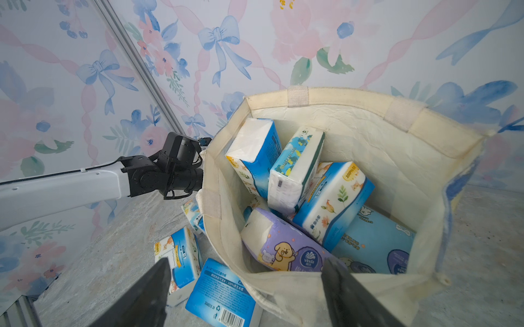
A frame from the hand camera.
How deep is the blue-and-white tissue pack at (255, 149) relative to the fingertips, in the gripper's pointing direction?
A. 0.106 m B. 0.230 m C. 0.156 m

B

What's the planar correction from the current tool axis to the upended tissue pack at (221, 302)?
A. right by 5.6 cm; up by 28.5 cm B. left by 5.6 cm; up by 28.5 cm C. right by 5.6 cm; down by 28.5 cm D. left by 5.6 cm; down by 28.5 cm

D

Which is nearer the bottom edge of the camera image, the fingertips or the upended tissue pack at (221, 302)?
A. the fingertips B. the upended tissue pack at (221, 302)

B

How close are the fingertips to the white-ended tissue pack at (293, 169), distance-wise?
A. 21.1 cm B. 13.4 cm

A

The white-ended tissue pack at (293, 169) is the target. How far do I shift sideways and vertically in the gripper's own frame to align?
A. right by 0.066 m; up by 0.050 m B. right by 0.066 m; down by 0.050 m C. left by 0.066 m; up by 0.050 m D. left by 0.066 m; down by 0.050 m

B

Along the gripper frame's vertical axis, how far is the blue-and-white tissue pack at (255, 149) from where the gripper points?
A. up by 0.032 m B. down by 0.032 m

B

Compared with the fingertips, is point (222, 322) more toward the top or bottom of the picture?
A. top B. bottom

B

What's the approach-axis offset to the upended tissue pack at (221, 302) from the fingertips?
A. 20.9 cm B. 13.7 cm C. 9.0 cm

B

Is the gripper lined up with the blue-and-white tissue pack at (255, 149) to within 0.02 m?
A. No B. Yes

A

